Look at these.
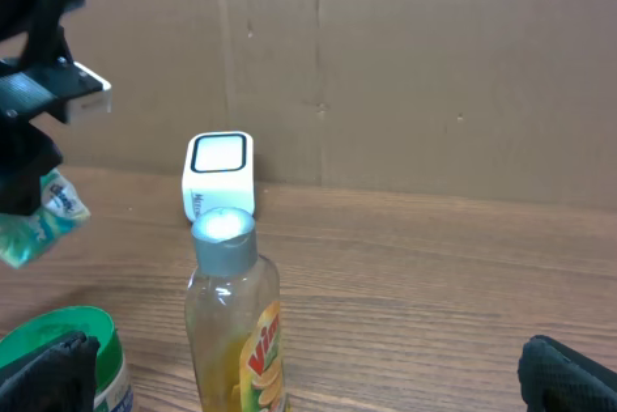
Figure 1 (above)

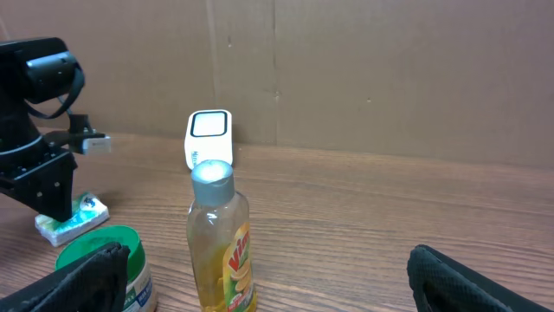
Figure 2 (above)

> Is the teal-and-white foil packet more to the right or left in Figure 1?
left
